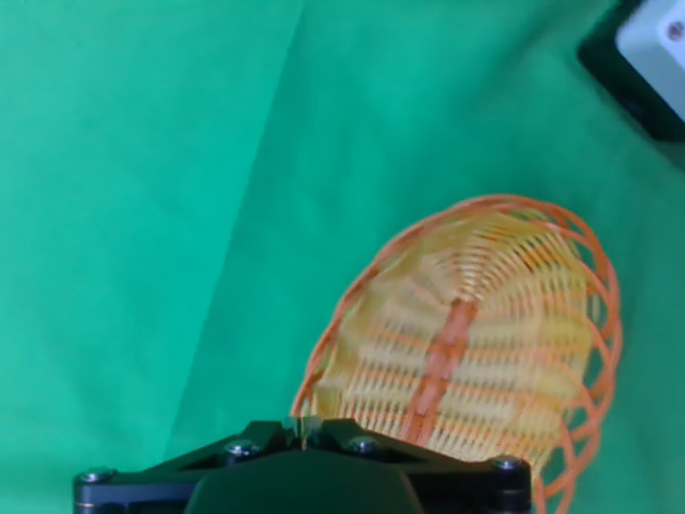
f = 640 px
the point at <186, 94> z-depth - 12 inches
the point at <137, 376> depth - 12 inches
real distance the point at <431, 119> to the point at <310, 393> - 6 inches
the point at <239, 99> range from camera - 12 inches
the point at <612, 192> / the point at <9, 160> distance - 12 inches
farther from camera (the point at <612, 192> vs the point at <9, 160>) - The point at <612, 192>
